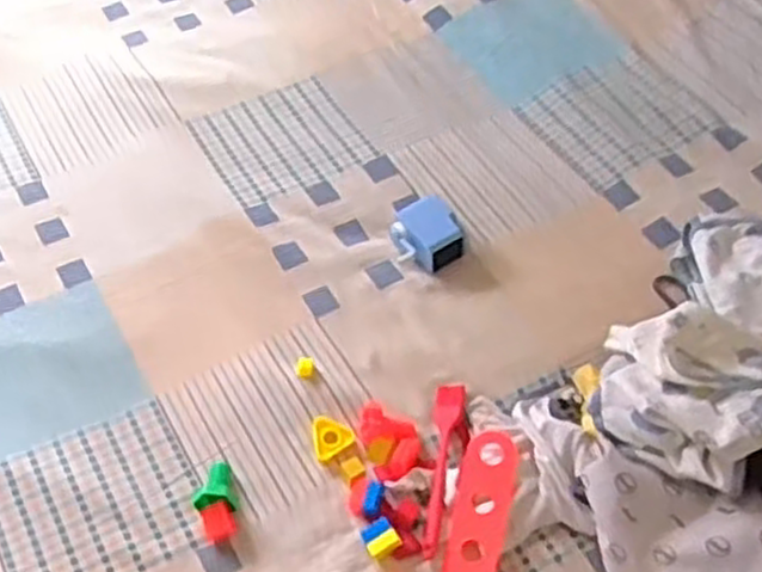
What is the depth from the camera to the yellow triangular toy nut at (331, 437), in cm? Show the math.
Edge pixels: (324, 415), (324, 464)
Actual size across the line of sight: about 5.4 cm
Size in the image = 464 - 415 = 49 px
Focal length: about 920 px
Depth = focal length * actual size / size in the image = 920 * 5.4 / 49 = 101.4 cm
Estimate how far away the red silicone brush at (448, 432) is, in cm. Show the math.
Edge pixels: (447, 384), (434, 555)
Actual size across the line of sight: about 18.2 cm
Size in the image = sqrt((447 - 434)^2 + (555 - 384)^2) = 171 px
Depth = focal length * actual size / size in the image = 920 * 18.2 / 171 = 97.9 cm
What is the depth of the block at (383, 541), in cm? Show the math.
Edge pixels: (370, 523), (390, 555)
Actual size across the line of sight: about 3.8 cm
Size in the image = sqrt((390 - 370)^2 + (555 - 523)^2) = 38 px
Depth = focal length * actual size / size in the image = 920 * 3.8 / 38 = 92.0 cm
